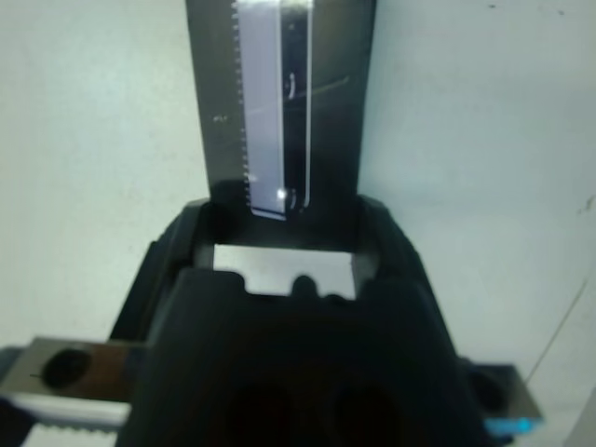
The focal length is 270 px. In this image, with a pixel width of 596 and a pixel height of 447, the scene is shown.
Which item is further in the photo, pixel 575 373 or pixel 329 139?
pixel 575 373

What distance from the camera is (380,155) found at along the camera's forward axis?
5.44 inches

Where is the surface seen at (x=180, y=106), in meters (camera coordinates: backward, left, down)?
(-0.141, 0.052, -0.061)

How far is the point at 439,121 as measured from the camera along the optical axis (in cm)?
13.6

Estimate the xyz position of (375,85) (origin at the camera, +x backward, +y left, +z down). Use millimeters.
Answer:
(-132, -45, -67)

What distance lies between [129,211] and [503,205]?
204 mm

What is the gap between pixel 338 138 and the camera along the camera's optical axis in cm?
9.5

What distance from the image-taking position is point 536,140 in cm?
13.8

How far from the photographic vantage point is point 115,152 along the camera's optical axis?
148 millimetres

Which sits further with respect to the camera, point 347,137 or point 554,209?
point 554,209

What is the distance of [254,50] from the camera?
8.8 cm

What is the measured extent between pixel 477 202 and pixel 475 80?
60 millimetres

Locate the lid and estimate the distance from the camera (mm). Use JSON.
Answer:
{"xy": [278, 101], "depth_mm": 93}

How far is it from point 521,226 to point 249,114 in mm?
155

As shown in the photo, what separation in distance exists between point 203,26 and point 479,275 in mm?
174

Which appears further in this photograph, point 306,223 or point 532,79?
point 532,79

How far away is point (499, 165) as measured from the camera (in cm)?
14.0

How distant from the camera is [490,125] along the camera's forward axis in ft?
0.45
